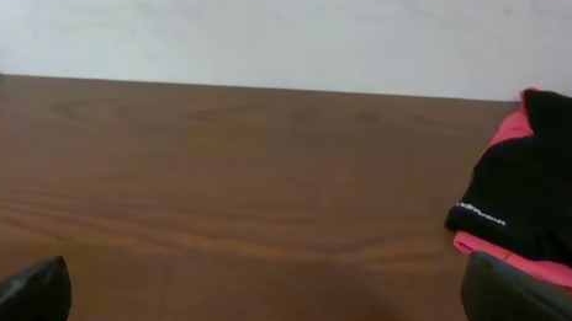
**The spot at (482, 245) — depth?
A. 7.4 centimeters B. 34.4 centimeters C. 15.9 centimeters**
B

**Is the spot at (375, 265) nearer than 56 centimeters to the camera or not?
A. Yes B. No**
A

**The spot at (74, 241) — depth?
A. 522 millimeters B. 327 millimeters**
B

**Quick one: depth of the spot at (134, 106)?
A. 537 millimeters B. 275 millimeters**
A

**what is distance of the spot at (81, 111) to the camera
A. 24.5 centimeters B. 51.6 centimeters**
B

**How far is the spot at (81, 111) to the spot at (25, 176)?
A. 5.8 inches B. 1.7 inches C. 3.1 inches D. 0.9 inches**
A

